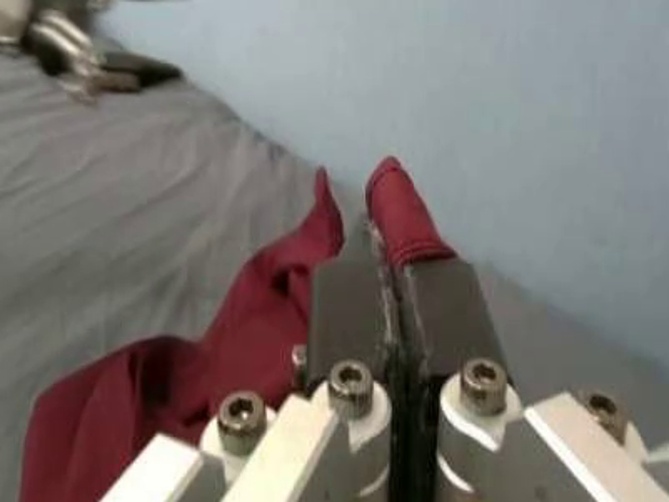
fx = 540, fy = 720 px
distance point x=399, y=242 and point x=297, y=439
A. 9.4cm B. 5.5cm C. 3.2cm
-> B. 5.5cm
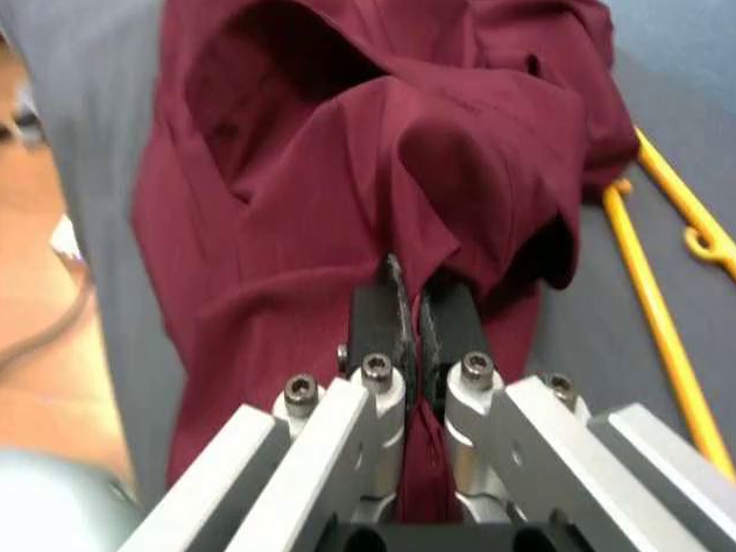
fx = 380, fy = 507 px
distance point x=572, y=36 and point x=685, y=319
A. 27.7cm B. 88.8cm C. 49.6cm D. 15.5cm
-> D. 15.5cm
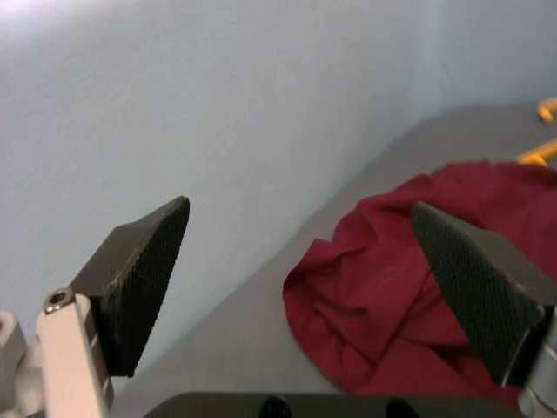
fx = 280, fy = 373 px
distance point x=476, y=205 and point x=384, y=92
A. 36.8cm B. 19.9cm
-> A. 36.8cm
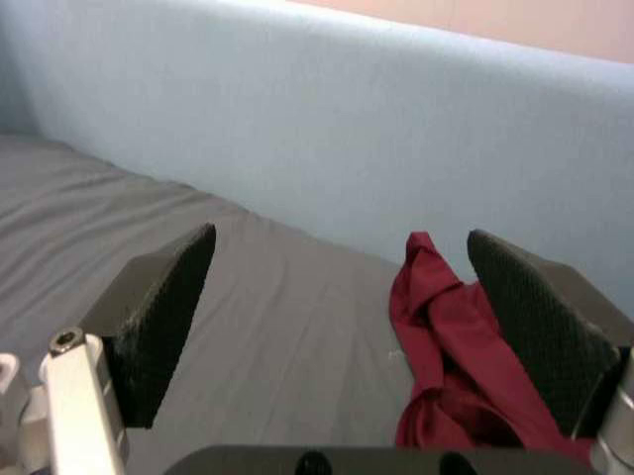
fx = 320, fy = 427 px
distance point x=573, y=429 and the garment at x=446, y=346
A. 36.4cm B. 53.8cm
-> A. 36.4cm
